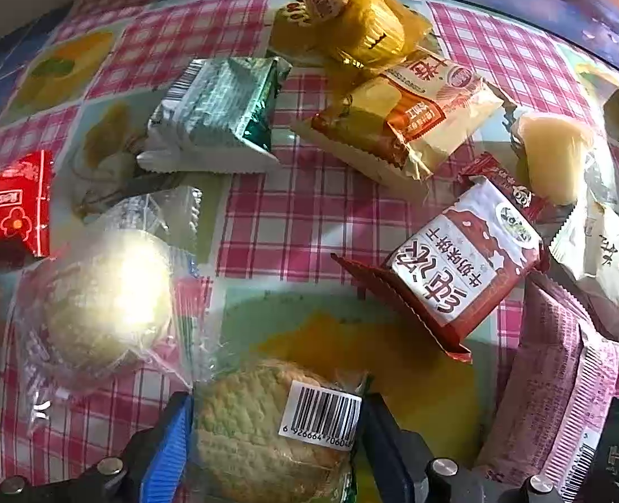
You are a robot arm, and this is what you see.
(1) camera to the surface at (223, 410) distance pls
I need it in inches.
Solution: 3.9 inches
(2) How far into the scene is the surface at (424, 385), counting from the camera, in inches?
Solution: 4.9 inches
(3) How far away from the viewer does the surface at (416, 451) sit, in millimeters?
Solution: 77 millimeters
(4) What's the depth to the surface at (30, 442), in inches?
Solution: 4.5 inches
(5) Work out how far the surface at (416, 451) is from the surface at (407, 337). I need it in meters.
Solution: 0.058 meters
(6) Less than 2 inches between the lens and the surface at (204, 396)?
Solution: no
